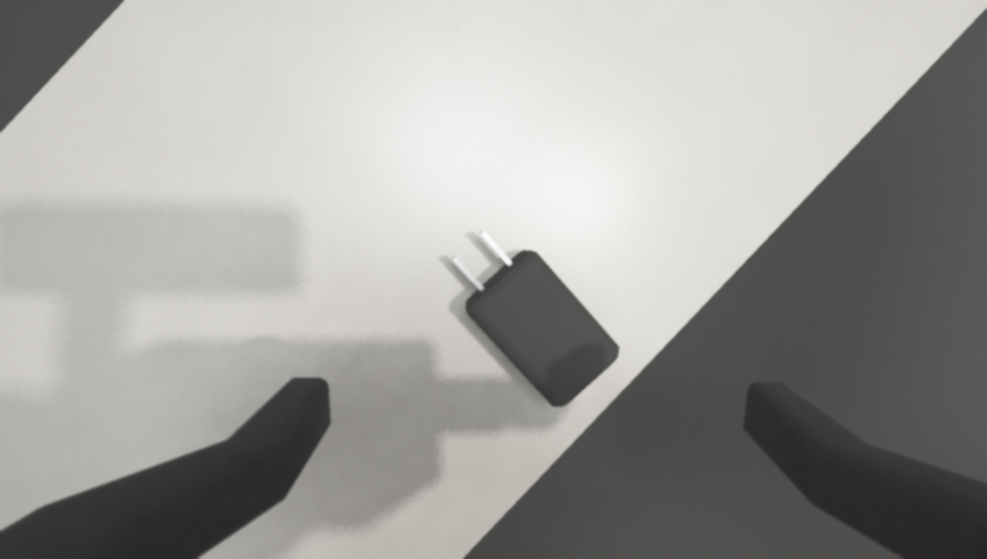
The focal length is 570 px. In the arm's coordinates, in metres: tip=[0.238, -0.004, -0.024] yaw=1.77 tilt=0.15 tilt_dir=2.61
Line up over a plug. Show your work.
Plug: pixel (540, 326)
Going straight down, the gripper lands at: (501, 340)
Error right in the image ≈ 0.012 m
Error up in the image ≈ 0.006 m
Image right, in the arm's axes = (cos(yaw), sin(yaw)) = (cos(1.77), sin(1.77)) = (-0.198, 0.980)
Image up, in the arm's axes = (-sin(yaw), cos(yaw)) = (-0.980, -0.198)
Move = error right × image right + error up × image up = 0.012 × (-0.198, 0.980) + 0.006 × (-0.980, -0.198) = (-0.008, 0.011) m
Target = tip + move = (0.238, -0.004) + (-0.008, 0.011) = (0.230, 0.007) m
Distance to move = √((-0.008)² + 0.011²) = 0.014 m
Lined up before moving (within 0.02 m)? 0.014 < 0.02, so yes
